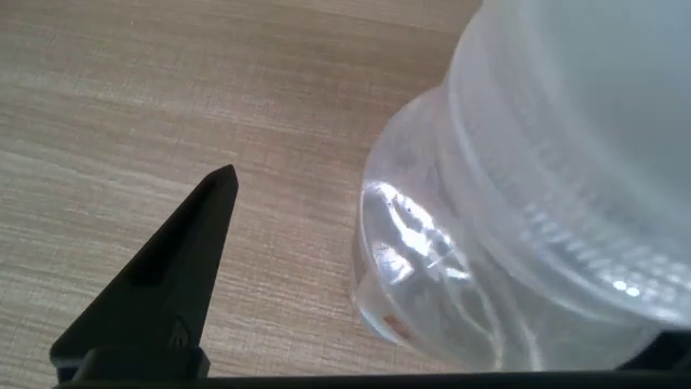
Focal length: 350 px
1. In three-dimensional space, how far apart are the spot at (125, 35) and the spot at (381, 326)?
11.0 inches.
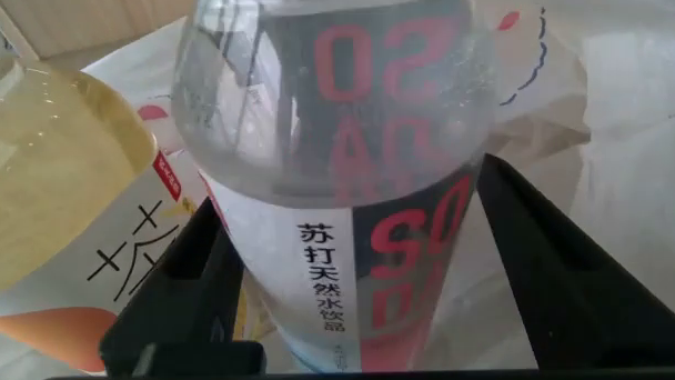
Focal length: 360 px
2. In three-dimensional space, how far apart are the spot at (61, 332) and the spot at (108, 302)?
0.5 inches.
